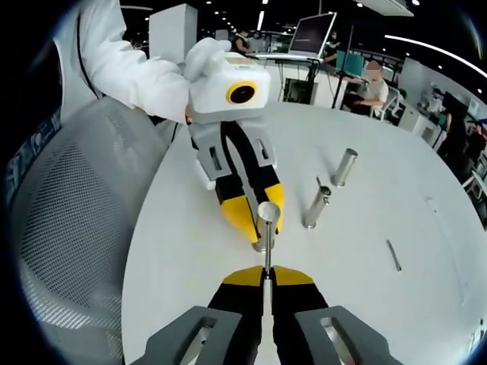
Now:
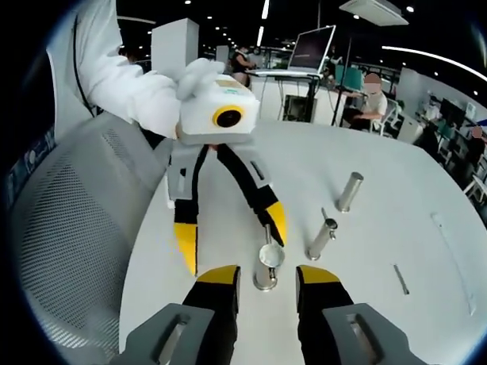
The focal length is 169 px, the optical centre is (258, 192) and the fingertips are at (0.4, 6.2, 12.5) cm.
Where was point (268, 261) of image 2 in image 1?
[265, 215]
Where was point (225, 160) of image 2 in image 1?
[233, 138]
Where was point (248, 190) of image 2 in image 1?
[250, 168]
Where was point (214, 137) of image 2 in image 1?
[228, 114]
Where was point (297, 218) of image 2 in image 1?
[295, 188]
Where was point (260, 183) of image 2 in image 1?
[263, 162]
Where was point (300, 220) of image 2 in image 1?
[297, 189]
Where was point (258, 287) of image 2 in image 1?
[257, 249]
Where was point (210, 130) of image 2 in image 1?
[224, 107]
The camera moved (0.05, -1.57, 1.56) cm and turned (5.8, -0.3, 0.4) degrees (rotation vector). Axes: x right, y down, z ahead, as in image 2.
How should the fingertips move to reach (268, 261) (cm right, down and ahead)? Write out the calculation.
In image 1: (265, 215)
Lens distortion: too large to triangulate
Depth ~ 11.4 cm
Right of the camera ~ 0.7 cm
Down from the camera ~ 4.9 cm
From the fingertips = (right, down, depth) - fingertips = (0.7, 4.9, 11.4) - (0.4, 6.2, 12.5) = (0.3, -1.3, -1.1) cm
Between the fingers? maybe
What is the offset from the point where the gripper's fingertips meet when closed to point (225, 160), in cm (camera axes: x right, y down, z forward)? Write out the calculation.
In image 1: (233, 138)
Lens distortion: small
Corrected for the turn = (233, 138) rotated by (-5.8, 0.3, -0.4) degrees = (234, 157)
Parallax in x = 234 - 225 = 9 px, too small to triangulate
Depth ~ 19.4 cm
Right of the camera ~ -3.9 cm
Down from the camera ~ -3.8 cm
From the fingertips = (right, down, depth) - fingertips = (-3.9, -3.8, 19.4) - (0.4, 6.2, 12.5) = (-4.3, -10.0, 6.9) cm
Between the fingers? no
